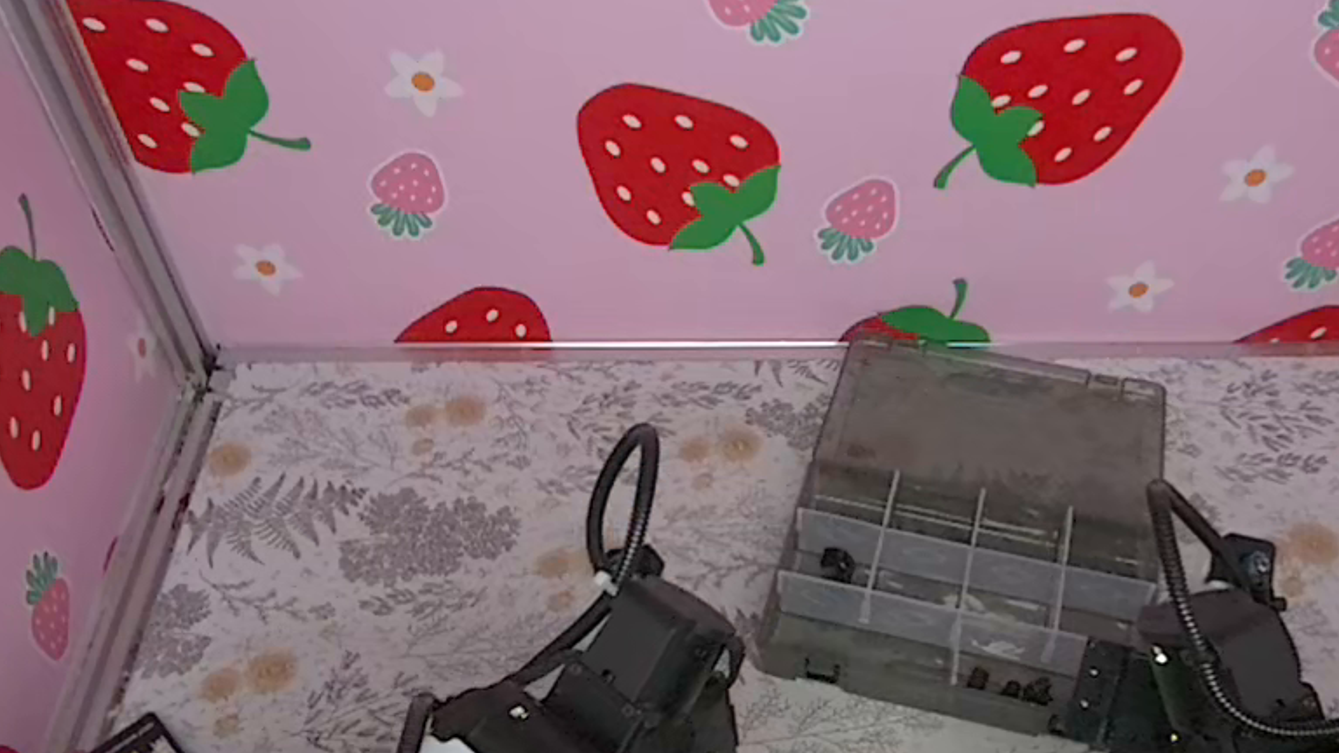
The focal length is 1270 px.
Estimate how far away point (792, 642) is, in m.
1.02
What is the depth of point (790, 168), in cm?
111.7
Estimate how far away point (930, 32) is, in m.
1.01
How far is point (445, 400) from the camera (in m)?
1.20
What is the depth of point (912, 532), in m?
1.08
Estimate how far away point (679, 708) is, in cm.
66.6
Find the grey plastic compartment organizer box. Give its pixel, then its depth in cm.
(985, 492), 114.9 cm
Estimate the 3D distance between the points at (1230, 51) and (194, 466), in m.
0.97
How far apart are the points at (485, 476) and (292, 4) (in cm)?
41.6
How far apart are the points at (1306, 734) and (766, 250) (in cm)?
69.7
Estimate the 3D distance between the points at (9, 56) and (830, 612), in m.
0.77
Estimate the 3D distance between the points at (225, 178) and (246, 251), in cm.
9.6
